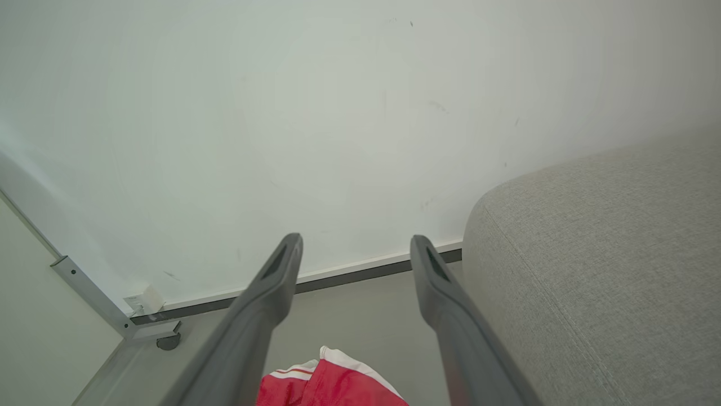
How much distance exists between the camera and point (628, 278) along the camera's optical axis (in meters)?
0.22

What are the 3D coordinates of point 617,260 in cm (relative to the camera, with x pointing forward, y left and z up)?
(23.8, -23.2, -3.1)

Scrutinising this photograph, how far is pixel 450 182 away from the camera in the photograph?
672mm

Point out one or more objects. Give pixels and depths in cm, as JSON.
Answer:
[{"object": "seat", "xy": [597, 265], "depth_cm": 24.6}]

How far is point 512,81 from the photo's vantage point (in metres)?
0.55

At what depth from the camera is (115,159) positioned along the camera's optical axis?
68.8 cm

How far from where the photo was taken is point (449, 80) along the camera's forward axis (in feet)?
1.82

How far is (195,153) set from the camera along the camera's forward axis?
2.193 feet

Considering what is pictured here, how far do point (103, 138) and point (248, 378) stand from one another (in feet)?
2.92

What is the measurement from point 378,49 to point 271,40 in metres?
0.21

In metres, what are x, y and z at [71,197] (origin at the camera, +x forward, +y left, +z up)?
(0.755, 0.825, 0.083)

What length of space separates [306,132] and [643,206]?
0.58m

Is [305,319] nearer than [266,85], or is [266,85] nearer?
[266,85]

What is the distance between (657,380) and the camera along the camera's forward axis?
0.555 feet

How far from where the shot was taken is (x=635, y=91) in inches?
21.15

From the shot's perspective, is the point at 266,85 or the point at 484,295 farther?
the point at 266,85

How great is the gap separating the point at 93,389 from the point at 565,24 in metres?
1.42

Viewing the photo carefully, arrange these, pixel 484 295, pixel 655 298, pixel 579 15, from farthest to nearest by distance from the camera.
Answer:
pixel 579 15 > pixel 484 295 > pixel 655 298
